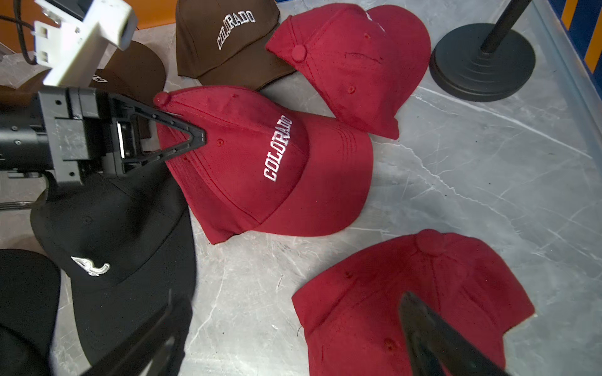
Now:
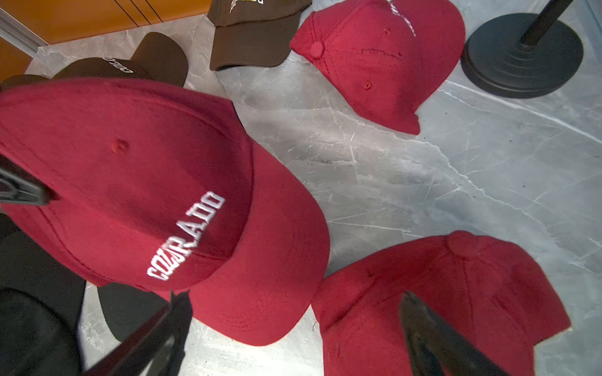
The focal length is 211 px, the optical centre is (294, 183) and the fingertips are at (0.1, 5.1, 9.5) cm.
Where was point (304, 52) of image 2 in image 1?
[285, 56]
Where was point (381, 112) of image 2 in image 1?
[365, 115]
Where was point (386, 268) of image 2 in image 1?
[363, 268]
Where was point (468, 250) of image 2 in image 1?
[435, 247]
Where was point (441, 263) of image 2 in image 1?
[412, 260]
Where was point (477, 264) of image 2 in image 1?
[443, 260]
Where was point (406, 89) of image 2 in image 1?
[388, 92]
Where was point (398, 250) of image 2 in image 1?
[373, 250]
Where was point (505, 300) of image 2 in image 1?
[473, 292]
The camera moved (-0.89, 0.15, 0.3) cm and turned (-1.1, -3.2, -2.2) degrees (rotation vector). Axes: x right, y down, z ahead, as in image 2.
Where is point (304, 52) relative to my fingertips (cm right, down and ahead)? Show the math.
Same point in image 1: (285, 56)
Lens distortion: small
With the camera's turn undone = (285, 56) rotated by (1.1, 3.2, 2.2) degrees = (302, 50)
Parallax in x = 302 - 304 = -2 px, too small to triangulate
Estimated depth ~ 23.3 cm
Right of the camera ~ 1.1 cm
Down from the camera ~ -13.5 cm
Offset = (right, down, depth) - fingertips = (1.1, -13.5, 23.3) - (0.1, 5.1, 9.5) = (1.0, -18.6, 13.8) cm
If I closed now, would that point be between the fingertips? no
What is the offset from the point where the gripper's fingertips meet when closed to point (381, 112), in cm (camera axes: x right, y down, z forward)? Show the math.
Same point in image 1: (365, 115)
Lens distortion: small
With the camera's turn undone = (365, 115) rotated by (1.1, 3.2, 2.2) degrees = (382, 112)
Parallax in x = 382 - 381 = 1 px, too small to triangulate
Estimated depth ~ 23.3 cm
Right of the camera ~ 9.6 cm
Down from the camera ~ -7.4 cm
Offset = (right, down, depth) - fingertips = (9.6, -7.4, 23.3) - (0.1, 5.1, 9.5) = (9.5, -12.5, 13.8) cm
If I closed now, would that point be between the fingertips? no
